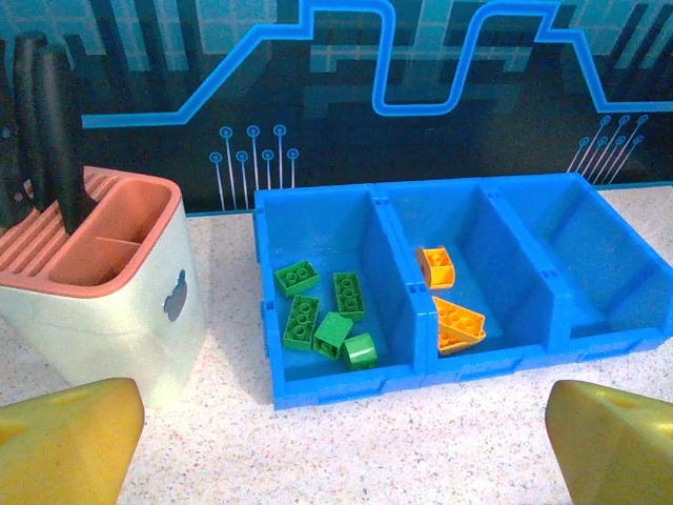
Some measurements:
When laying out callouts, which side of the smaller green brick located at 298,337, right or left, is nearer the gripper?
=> right
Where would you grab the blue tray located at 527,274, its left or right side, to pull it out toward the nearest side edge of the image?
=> right
